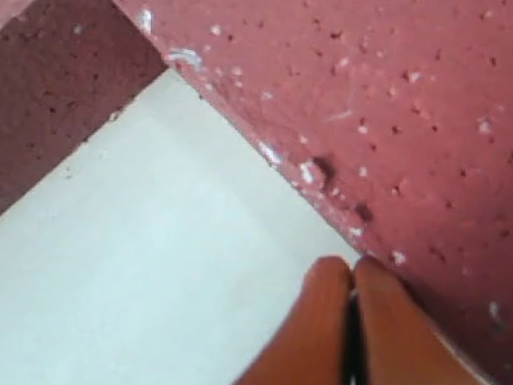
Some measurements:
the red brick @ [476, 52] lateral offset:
0.02 metres right
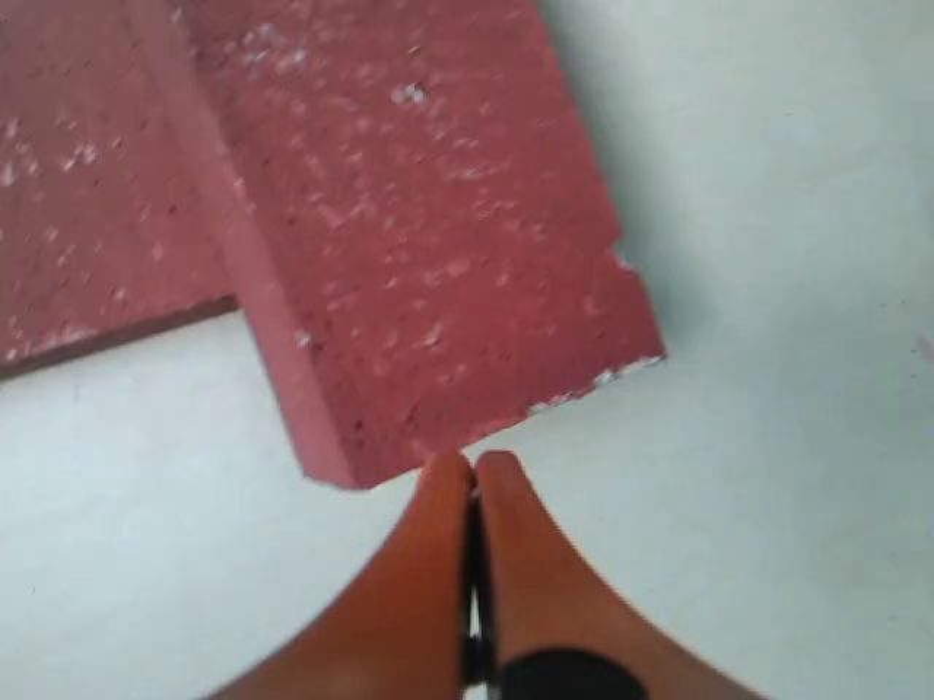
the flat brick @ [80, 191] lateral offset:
0.12 metres left
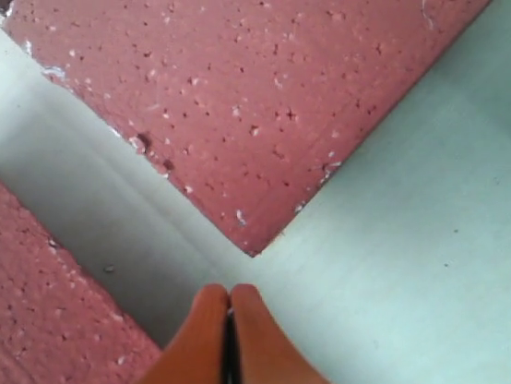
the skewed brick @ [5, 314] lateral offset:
0.06 metres left
